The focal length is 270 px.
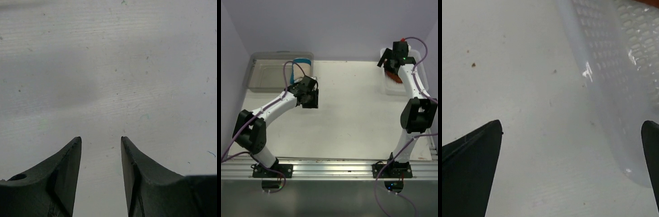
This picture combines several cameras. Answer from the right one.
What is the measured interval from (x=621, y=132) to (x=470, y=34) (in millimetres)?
248

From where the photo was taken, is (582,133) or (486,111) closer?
(582,133)

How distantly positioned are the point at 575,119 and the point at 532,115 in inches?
2.27

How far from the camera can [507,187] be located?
38.0 cm

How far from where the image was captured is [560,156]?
1.145 feet

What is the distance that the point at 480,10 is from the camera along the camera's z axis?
35.1 cm

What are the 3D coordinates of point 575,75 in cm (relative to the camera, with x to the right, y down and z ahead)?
(3.1, -4.1, 32.7)

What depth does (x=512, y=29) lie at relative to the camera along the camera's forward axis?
342 mm

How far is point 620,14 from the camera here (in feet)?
0.969

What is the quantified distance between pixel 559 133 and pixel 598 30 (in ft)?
0.484

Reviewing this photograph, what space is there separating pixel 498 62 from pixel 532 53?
50 millimetres

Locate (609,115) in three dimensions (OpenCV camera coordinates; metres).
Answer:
(0.050, 0.006, 0.221)

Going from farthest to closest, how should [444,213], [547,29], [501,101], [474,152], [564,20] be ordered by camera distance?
1. [501,101]
2. [547,29]
3. [564,20]
4. [474,152]
5. [444,213]

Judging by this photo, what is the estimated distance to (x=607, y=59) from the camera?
0.817 ft

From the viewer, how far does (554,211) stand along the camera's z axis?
1.194 ft

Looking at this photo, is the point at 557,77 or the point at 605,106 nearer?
the point at 605,106

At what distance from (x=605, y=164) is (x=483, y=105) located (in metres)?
0.182

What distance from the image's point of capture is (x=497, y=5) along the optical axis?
13.50 inches

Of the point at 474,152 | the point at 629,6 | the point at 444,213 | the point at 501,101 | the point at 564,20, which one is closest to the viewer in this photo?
the point at 444,213

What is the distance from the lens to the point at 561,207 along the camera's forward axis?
1.181ft

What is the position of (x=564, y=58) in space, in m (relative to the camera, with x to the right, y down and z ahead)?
(0.018, -0.062, 0.327)

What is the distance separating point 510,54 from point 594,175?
19.0 cm

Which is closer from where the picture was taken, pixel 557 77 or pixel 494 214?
pixel 557 77
